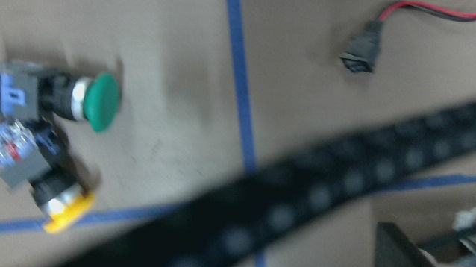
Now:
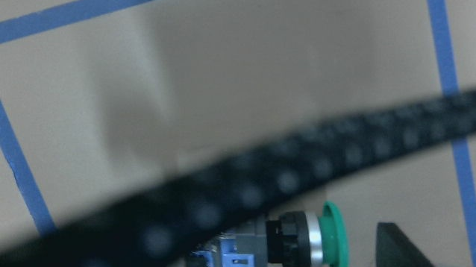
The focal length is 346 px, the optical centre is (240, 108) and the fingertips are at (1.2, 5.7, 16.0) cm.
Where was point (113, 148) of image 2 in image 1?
out of view
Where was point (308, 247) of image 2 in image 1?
[69, 99]
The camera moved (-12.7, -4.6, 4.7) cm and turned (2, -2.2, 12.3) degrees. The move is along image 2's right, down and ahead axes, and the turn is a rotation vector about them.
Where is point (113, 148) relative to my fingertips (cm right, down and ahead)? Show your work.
Same point in image 1: out of view, so can't triangulate
Depth ≈ 19.0 cm
Right of the camera = (x − centre x) × depth ÷ focal length = (113 − 240) × 19.0 ÷ 346 = -7.0 cm
Down from the camera = (y − centre y) × depth ÷ focal length = (148 − 108) × 19.0 ÷ 346 = 2.2 cm
From the fingertips = (right, down, depth) − fingertips = (-7.0, 2.2, 19.0) − (1.2, 5.7, 16.0) = (-8.2, -3.5, 3.0) cm
Is that point where the fingertips would close? no
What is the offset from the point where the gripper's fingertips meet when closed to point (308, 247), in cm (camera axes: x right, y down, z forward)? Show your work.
Same point in image 1: (69, 99)
Lens distortion: small
With the camera's turn undone = (69, 99) rotated by (-2, 2.2, -12.3) degrees = (88, 146)
Disparity in x = 88 − 308 = -220 px
Pixels from centre = 88 − 240 = -152 px
Depth = (focal length × move right − pixels from centre × move ahead) ÷ disparity = (346 × (-12.7) − (-152) × 4.7) ÷ (-220) = (-4394.2 − (-714.4)) ÷ (-220) = -3679.8 ÷ (-220) = 16.7 cm
Right of the camera = (x − centre x) × depth ÷ focal length = (308 − 240) × 16.7 ÷ 346 = 3.3 cm
Down from the camera = (y − centre y) × depth ÷ focal length = (247 − 108) × 16.7 ÷ 346 = 6.7 cm
From the fingertips = (right, down, depth) − fingertips = (3.3, 6.7, 16.7) − (1.2, 5.7, 16.0) = (2.1, 1.0, 0.7) cm
Is that point where the fingertips would close? maybe
